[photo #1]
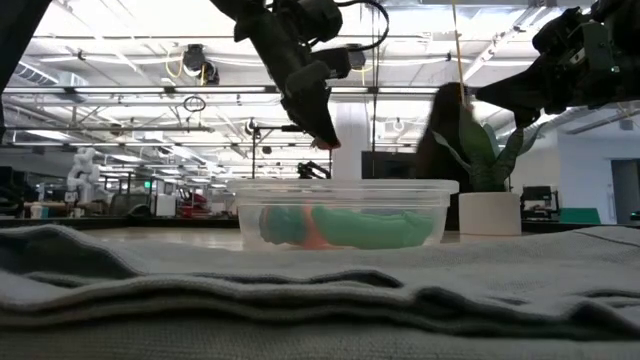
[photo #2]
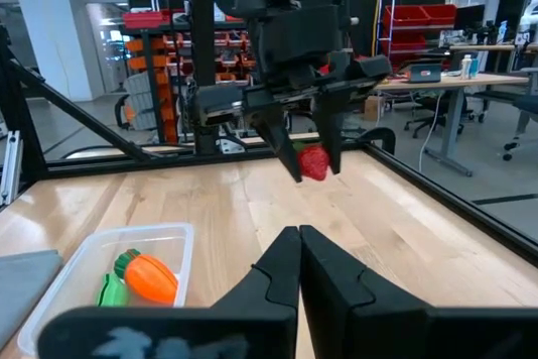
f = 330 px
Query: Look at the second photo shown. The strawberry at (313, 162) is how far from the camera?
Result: 30.4 cm
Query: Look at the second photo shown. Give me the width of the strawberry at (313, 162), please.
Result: 2.8 cm
